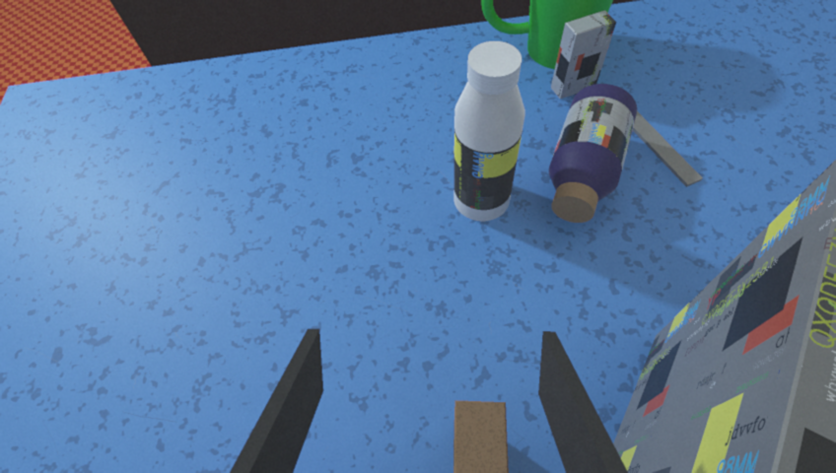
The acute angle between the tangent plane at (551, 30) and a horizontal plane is 86 deg.
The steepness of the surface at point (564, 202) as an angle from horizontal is 90 deg.
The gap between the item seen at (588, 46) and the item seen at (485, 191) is 11 cm.
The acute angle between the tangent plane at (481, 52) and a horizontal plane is 0 deg.
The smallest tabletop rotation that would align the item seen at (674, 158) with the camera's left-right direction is 66 deg.
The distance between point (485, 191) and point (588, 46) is 16 cm.
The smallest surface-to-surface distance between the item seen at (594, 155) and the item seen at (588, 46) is 3 cm.
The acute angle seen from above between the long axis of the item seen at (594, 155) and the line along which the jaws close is 69 deg.
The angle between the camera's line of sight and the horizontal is 59 deg.
